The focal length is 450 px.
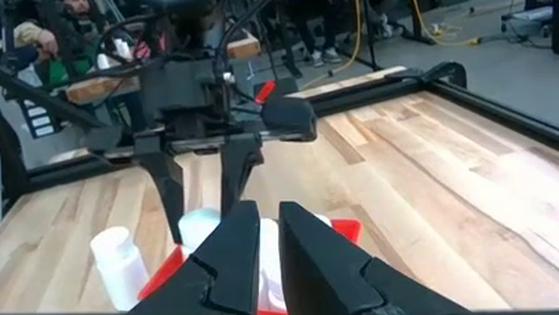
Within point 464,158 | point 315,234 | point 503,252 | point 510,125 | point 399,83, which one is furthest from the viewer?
point 399,83

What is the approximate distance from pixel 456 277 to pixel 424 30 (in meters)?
5.239

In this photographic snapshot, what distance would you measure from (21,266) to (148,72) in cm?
34.7

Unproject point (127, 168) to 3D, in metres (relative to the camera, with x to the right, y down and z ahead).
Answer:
(-0.263, 0.019, 0.751)

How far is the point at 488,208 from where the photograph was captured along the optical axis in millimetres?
455

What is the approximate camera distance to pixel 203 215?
1.165 ft

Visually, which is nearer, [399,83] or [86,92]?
[399,83]

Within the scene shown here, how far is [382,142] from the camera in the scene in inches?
25.27

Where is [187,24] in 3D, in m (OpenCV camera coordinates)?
(-0.071, -0.103, 0.340)

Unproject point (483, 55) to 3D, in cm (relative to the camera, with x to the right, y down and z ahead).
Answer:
(177.9, -89.8, 410.1)

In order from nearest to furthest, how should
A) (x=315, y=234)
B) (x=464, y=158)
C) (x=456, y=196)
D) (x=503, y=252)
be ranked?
(x=315, y=234), (x=503, y=252), (x=456, y=196), (x=464, y=158)

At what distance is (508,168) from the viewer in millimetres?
515

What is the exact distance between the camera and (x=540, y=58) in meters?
3.742

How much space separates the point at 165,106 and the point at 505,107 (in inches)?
19.33

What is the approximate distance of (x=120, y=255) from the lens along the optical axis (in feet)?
1.278

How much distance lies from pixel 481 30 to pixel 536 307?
5030 mm

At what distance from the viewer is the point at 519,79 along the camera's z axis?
3.387m

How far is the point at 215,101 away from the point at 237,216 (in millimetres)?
257

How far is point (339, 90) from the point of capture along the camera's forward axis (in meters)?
0.854

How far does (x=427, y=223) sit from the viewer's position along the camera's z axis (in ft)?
1.473

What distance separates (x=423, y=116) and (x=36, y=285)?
57.4cm

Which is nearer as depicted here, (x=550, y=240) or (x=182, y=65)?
(x=182, y=65)

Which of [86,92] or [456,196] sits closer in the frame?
[456,196]
